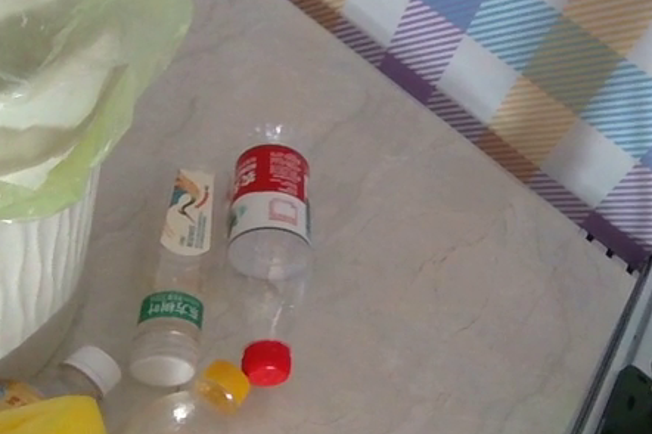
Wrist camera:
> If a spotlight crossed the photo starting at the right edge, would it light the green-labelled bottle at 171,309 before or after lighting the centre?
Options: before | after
after
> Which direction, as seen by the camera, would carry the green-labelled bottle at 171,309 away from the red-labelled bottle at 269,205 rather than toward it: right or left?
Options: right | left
left
